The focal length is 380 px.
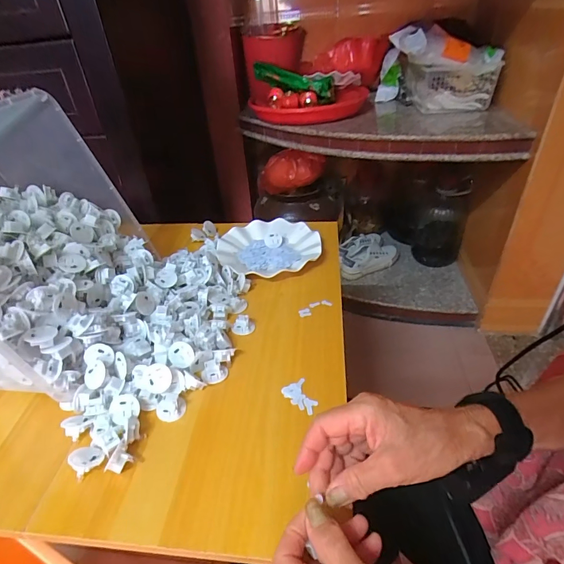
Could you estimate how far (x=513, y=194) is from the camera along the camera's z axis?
1048 millimetres

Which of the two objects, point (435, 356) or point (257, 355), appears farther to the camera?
point (435, 356)

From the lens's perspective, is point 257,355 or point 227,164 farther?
point 227,164

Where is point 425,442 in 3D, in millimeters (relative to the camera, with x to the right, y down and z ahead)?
(107, 120, 283)

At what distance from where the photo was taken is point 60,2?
2.340 feet

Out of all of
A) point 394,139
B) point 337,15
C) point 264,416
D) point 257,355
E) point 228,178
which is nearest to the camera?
point 264,416

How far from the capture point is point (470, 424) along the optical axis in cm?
29.5

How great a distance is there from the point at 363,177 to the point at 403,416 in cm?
125.9

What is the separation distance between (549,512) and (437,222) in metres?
1.142

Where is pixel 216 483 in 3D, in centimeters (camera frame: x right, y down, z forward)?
(-6.4, 19.5, 36.1)

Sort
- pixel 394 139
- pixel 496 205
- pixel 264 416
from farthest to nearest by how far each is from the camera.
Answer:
pixel 496 205 > pixel 394 139 > pixel 264 416

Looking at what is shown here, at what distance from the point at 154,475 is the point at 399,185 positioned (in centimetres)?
127.9

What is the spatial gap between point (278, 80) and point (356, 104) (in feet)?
0.831

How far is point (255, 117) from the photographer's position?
1.169 meters

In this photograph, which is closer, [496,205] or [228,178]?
[496,205]

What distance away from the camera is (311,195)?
4.205 feet

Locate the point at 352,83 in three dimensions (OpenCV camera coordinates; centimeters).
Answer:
(21.2, -59.8, 115.1)

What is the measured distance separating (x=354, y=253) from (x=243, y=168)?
57.5 centimetres

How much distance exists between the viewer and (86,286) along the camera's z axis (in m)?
0.482

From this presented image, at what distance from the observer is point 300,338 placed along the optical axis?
519 mm

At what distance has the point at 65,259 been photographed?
1.609 ft

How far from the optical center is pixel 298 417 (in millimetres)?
416

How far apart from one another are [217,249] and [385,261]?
0.847 metres
